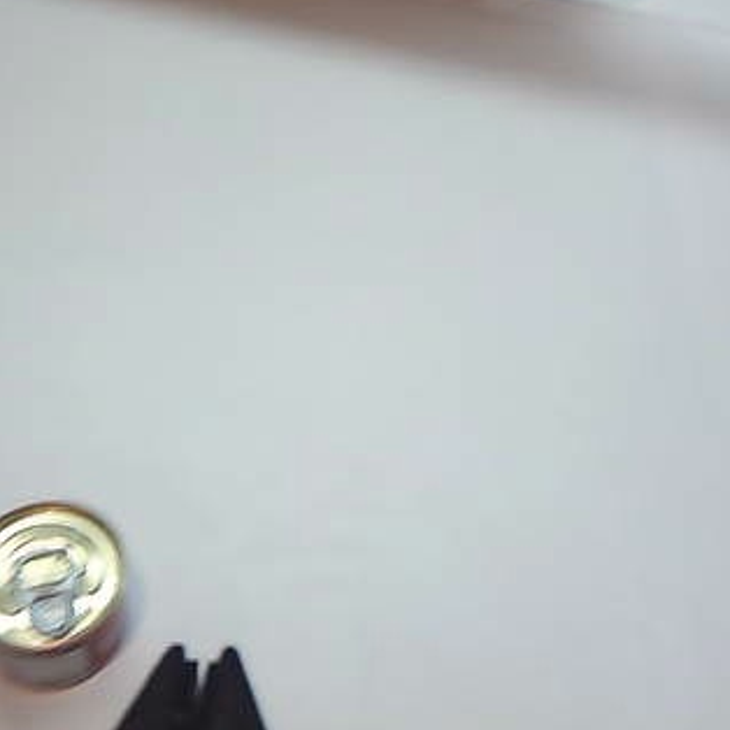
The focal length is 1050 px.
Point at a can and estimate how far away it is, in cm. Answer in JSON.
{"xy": [43, 570], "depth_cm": 36.4}
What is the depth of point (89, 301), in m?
0.494
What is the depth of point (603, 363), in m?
0.494
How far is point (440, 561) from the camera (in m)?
0.419
